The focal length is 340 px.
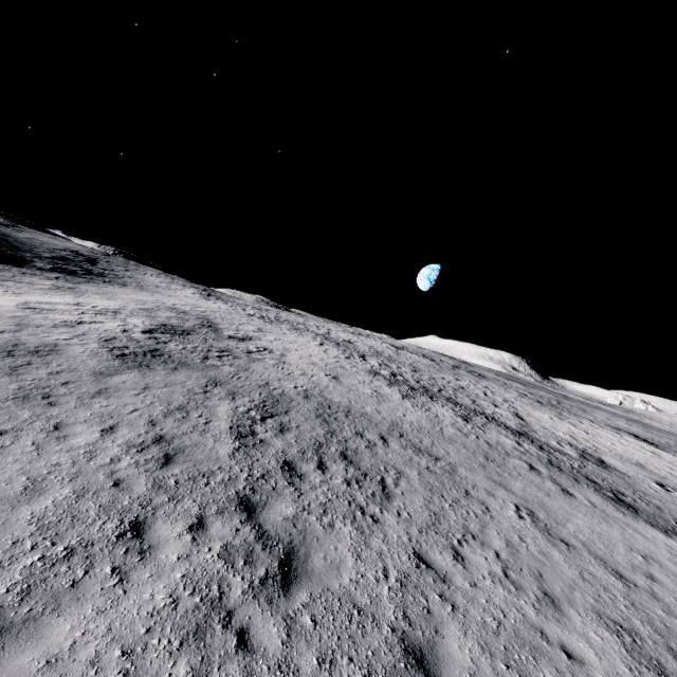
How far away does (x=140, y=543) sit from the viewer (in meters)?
5.91

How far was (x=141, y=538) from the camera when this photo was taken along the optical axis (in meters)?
6.00

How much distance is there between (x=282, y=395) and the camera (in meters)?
15.2

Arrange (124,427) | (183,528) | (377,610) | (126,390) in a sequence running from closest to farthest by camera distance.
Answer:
(377,610)
(183,528)
(124,427)
(126,390)

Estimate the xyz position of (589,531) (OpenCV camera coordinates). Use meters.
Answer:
(7.84, 6.02, 10.56)

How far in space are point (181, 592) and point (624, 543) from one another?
41.3 ft

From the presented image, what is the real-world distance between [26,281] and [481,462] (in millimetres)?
35605

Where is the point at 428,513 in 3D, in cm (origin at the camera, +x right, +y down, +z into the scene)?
(246, 476, 920)

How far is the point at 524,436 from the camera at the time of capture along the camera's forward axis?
63.6 feet

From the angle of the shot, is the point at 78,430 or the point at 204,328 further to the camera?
the point at 204,328

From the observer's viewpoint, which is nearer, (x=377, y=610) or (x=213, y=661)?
(x=213, y=661)

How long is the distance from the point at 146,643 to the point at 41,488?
151 inches

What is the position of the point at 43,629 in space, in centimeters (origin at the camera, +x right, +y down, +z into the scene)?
(-377, 373, 433)

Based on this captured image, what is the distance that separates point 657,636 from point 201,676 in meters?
9.06

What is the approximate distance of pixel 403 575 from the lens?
684 centimetres

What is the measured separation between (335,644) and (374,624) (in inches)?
32.3

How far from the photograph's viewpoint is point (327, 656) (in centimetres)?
497

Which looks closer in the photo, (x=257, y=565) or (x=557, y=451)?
(x=257, y=565)

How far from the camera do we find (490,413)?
909 inches

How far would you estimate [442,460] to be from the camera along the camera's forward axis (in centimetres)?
1290

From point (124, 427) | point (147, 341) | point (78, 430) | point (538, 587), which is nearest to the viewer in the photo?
point (538, 587)

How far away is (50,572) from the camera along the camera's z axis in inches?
197

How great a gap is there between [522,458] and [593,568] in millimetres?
7000
